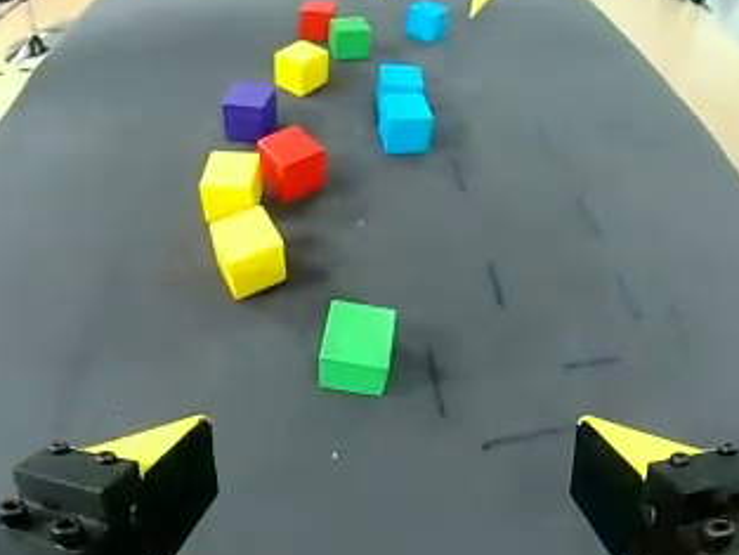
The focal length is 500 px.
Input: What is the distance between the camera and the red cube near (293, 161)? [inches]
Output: about 11 inches
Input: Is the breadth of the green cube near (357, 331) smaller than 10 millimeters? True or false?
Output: false
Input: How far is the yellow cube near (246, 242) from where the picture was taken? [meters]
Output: about 0.23 meters
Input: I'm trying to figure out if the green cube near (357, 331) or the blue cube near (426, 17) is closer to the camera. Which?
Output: the green cube
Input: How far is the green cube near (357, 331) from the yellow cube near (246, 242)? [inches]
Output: about 3 inches
